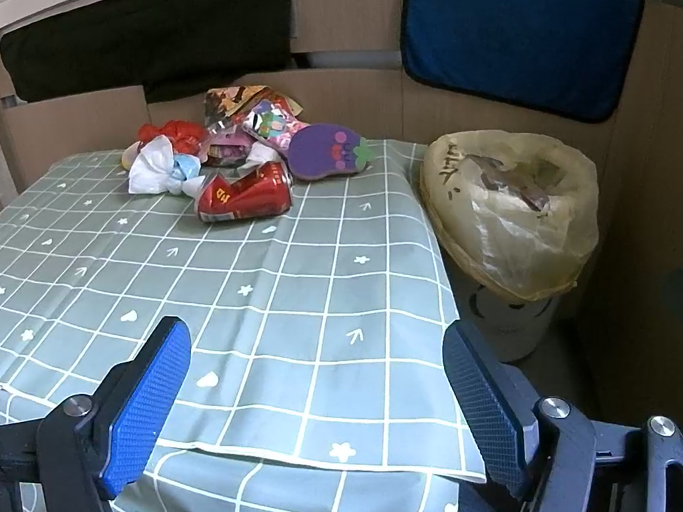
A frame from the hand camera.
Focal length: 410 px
Which of these is closer to the viewer: the black cloth or the blue towel? Reply in plain English.
Out of the black cloth and the blue towel, closest to the camera is the blue towel.
For my lab report, what is the width of the crushed red can? Answer in cm. Reply in plain English.
Width-wise, the crushed red can comes in at 4.8 cm.
Between the crushed red can and the small table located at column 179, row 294, which is at greater depth? Reply in plain English.
Of the crushed red can and the small table, the one with the larger depth is the crushed red can.
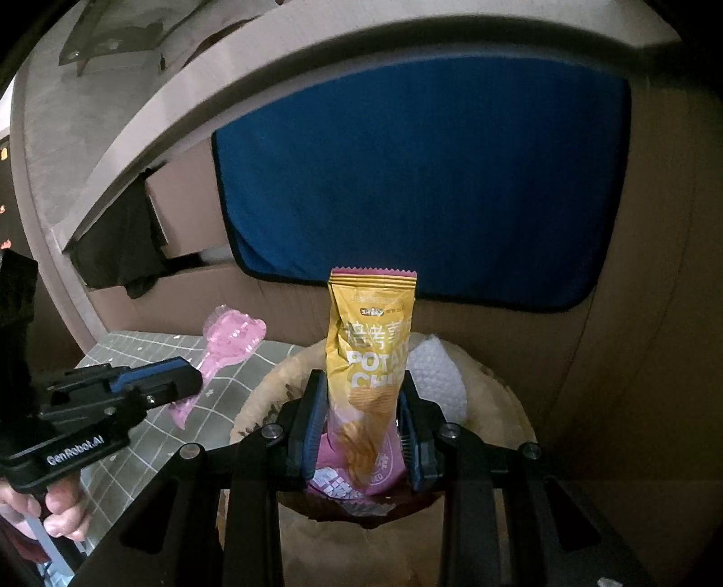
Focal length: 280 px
Which of these is closer to the viewer: the yellow potato chip packet or the pink wrapper? Reply in plain English.
Out of the yellow potato chip packet and the pink wrapper, closest to the camera is the yellow potato chip packet.
For my lab report, what is the width of the yellow potato chip packet? Answer in cm. Reply in plain English.
Width-wise, the yellow potato chip packet comes in at 2.8 cm.
